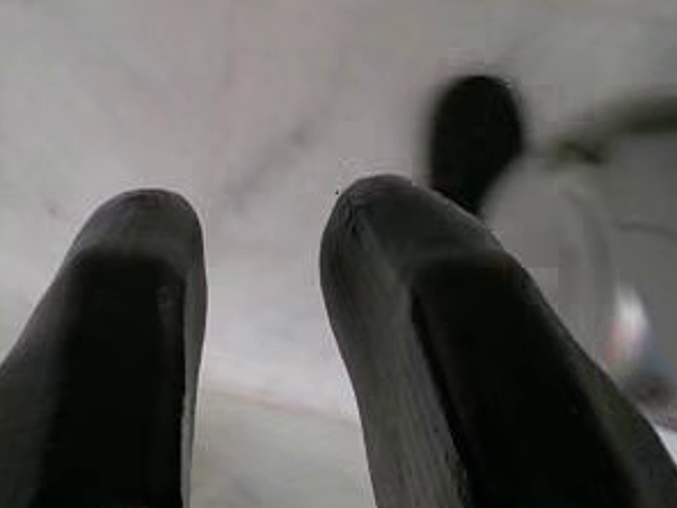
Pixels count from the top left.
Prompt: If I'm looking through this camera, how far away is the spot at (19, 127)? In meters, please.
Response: 0.676

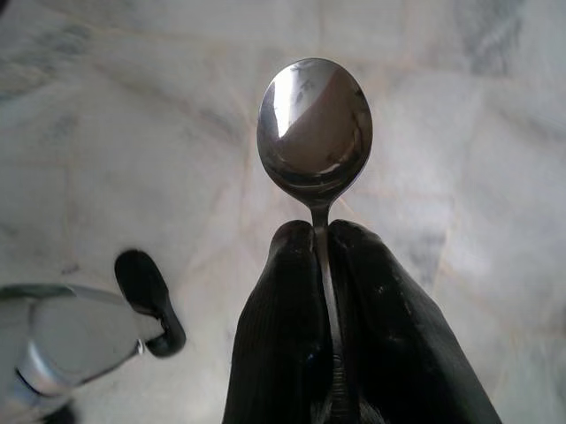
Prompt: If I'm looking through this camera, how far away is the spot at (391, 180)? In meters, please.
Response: 0.663

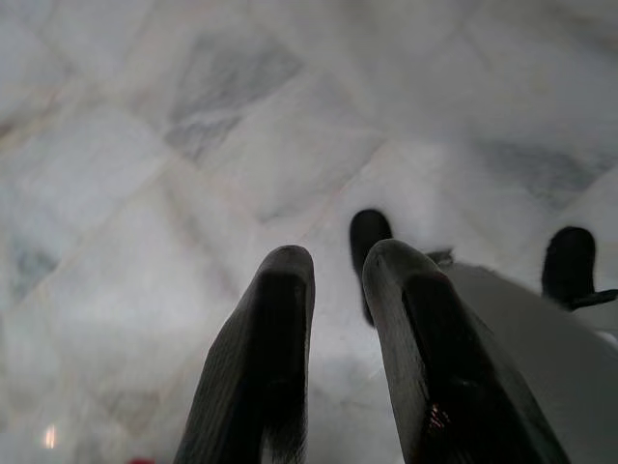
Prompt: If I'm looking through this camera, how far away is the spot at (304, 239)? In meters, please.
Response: 0.679

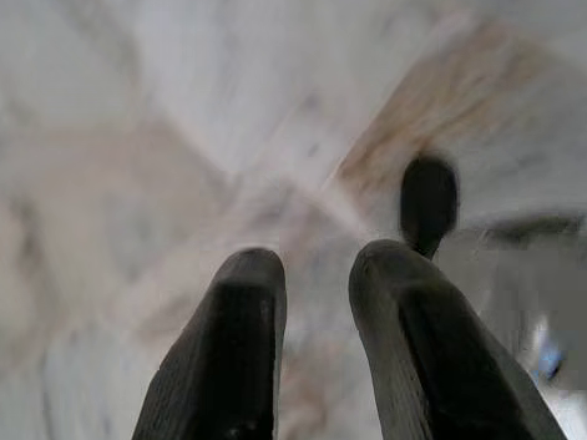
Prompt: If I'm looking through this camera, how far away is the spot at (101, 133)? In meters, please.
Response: 0.774

